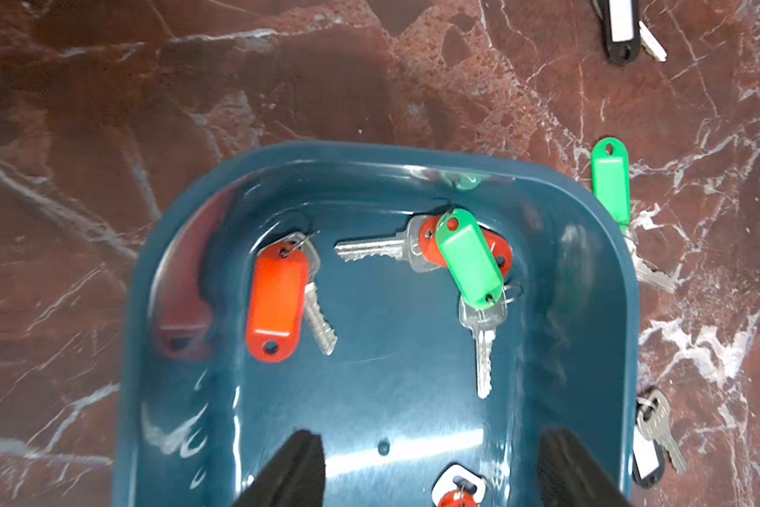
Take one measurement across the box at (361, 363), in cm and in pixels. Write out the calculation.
Actual size ≈ 16.4 cm
Opposite edges: (123, 363), (636, 363)
Size in pixels = 636 − 123 = 513 px
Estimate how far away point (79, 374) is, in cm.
16.3
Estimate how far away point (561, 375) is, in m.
0.181
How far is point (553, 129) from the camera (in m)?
0.211
